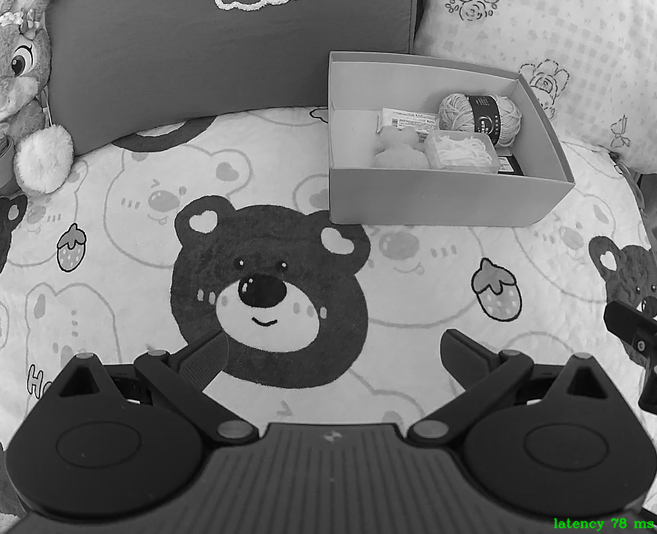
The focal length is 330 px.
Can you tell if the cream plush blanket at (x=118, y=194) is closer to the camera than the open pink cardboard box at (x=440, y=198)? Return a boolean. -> false
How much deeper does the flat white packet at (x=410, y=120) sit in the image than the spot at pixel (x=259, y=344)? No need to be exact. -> The flat white packet at (x=410, y=120) sits 4 inches further back.
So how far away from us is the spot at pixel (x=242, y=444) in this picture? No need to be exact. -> About 2 inches from the camera.
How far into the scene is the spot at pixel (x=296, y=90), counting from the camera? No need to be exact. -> That's 17 inches.
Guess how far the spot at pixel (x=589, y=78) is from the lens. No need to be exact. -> The spot at pixel (x=589, y=78) sits about 13 inches away.
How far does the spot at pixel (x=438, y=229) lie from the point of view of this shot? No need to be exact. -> 16 inches or so.
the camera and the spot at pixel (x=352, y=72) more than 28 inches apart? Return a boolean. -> false
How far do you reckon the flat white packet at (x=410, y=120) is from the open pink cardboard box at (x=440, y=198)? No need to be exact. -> About 6 inches.
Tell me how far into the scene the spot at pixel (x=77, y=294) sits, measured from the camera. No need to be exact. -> I'd say 14 inches.
